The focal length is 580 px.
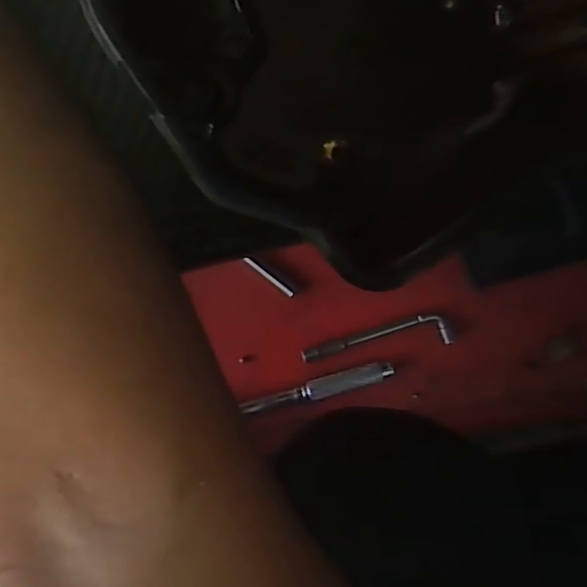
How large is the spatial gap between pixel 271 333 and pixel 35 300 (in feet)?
1.004

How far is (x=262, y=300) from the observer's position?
0.450 meters

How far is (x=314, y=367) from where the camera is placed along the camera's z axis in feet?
1.468

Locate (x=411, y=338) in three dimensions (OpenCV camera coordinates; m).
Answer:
(0.091, 0.035, 0.449)

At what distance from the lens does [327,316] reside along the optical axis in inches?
17.65

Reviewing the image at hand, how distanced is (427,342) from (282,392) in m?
0.118

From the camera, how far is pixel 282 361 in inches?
17.61

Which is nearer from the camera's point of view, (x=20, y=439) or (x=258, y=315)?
(x=20, y=439)

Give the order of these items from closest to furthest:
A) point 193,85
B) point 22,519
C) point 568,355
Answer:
point 22,519, point 193,85, point 568,355

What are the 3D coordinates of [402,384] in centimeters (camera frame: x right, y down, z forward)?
(8.5, 7.0, 45.1)

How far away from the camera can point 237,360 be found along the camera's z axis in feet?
1.479

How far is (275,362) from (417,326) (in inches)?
4.45

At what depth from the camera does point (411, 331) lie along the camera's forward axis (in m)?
0.450

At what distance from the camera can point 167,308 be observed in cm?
15.3

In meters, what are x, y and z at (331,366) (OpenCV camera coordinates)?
(0.030, 0.057, 0.448)

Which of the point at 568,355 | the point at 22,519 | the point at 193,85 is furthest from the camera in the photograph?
the point at 568,355

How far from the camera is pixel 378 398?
448 mm

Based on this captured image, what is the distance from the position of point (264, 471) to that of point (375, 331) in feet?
1.019

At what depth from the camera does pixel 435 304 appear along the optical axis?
44.9 cm

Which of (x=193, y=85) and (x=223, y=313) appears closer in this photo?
(x=193, y=85)

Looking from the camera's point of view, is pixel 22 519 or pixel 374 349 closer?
pixel 22 519

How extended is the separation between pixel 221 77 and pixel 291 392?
1.005ft
